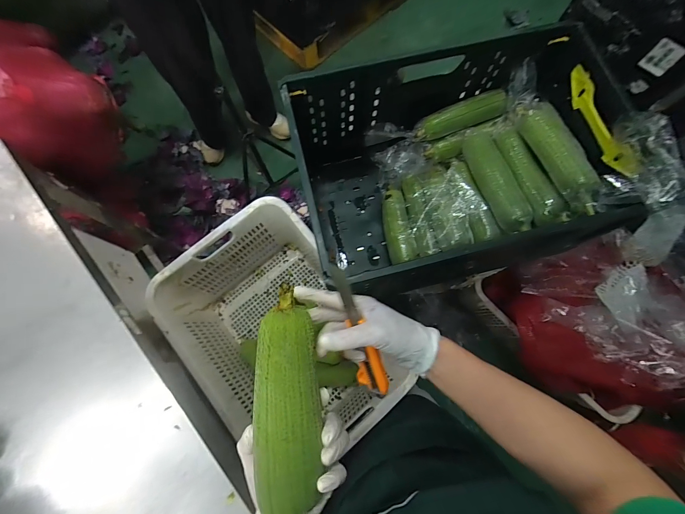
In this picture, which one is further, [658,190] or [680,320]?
[680,320]

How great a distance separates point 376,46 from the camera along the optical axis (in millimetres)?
1341

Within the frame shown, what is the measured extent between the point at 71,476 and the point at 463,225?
29.63 inches

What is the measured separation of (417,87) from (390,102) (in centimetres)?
5.8

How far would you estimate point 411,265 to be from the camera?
1.500 feet

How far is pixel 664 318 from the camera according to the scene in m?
0.591

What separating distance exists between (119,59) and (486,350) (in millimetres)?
1878

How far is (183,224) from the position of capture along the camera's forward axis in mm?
1239

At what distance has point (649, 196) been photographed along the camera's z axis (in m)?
0.435

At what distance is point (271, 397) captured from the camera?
27.4cm

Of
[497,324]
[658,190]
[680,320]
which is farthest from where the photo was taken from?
[497,324]

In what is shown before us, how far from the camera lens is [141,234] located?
972mm

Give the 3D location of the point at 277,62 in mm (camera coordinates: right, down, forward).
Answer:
(-291, -866, 1351)

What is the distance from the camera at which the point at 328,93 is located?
567 mm

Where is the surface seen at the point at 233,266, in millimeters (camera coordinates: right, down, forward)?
(-325, 27, 907)

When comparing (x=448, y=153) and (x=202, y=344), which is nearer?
(x=448, y=153)

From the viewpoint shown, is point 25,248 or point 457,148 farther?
point 457,148

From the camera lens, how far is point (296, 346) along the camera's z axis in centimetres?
28.8

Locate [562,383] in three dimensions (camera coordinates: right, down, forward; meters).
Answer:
(0.565, 0.325, 0.785)

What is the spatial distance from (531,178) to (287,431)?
608mm

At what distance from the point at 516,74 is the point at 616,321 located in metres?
0.550

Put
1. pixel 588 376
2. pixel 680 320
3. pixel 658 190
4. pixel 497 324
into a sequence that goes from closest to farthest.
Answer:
pixel 658 190 → pixel 680 320 → pixel 588 376 → pixel 497 324

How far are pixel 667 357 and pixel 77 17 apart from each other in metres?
2.316
